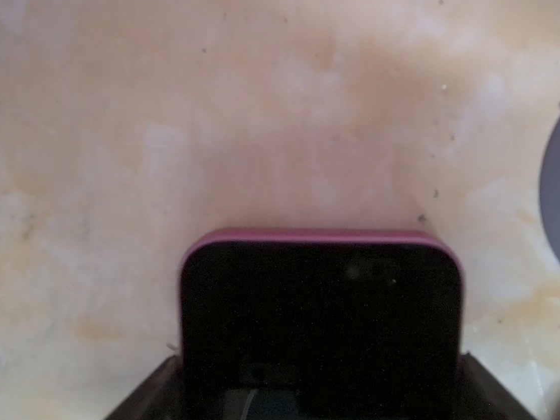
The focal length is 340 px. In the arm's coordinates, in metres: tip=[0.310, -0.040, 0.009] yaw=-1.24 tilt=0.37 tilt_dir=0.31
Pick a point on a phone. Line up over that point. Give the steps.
Phone: at (320, 318)
Spot straight below the gripper: (316, 379)
Offset right in the image ≈ 0.000 m
Offset up in the image ≈ 0.020 m
Image right, in the arm's axes = (cos(yaw), sin(yaw)) = (cos(-1.24), sin(-1.24)) = (0.325, -0.946)
Image up, in the arm's axes = (-sin(yaw), cos(yaw)) = (0.946, 0.325)
Move = offset right × image right + offset up × image up = 0.000 × (0.325, -0.946) + 0.020 × (0.946, 0.325) = (0.019, 0.007) m
Target = tip + move = (0.310, -0.040) + (0.019, 0.007) = (0.329, -0.033) m
Distance to move = √(0.019² + 0.007²) = 0.02025 m
Already lined up (within 0.02 m)? 0.02025 ≥ 0.02, so no
